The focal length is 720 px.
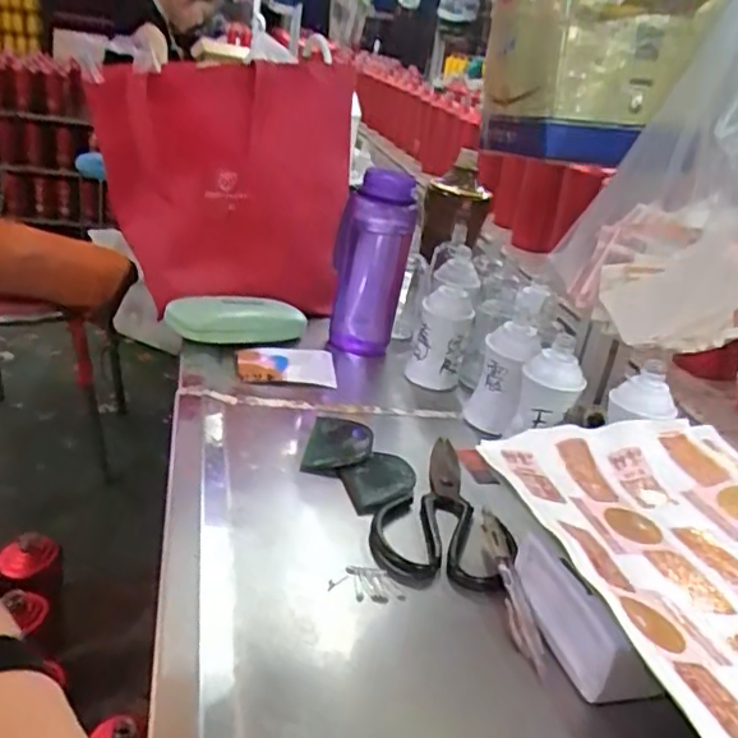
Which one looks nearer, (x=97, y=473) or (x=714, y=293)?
(x=714, y=293)

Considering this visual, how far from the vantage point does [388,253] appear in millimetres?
761

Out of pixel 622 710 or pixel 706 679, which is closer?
pixel 706 679

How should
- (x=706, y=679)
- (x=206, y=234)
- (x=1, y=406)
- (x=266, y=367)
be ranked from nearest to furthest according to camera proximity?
(x=706, y=679), (x=266, y=367), (x=206, y=234), (x=1, y=406)

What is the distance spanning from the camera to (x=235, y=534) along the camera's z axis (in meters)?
0.498

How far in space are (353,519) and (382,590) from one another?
74 mm

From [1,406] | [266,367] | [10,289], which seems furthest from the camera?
[1,406]

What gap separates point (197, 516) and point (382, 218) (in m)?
0.372

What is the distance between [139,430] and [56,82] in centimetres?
143.6

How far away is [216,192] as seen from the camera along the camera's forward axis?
30.15 inches

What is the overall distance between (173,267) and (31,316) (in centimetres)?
69.0

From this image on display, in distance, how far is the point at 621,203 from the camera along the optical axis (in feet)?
1.753

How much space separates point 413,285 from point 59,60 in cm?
217.1

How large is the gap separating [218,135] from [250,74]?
7.3 cm

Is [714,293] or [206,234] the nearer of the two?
[714,293]

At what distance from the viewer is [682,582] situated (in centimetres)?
45.5

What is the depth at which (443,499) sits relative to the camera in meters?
0.572

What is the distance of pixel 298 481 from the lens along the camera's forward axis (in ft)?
1.869

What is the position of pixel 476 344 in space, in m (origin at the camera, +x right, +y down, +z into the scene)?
(0.115, -0.027, 0.773)

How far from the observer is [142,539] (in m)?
1.603

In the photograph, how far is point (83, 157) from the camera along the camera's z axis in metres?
2.274

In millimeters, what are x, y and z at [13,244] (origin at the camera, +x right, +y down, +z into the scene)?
(-678, -237, 1382)

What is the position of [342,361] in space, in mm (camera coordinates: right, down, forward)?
(-29, -8, 796)
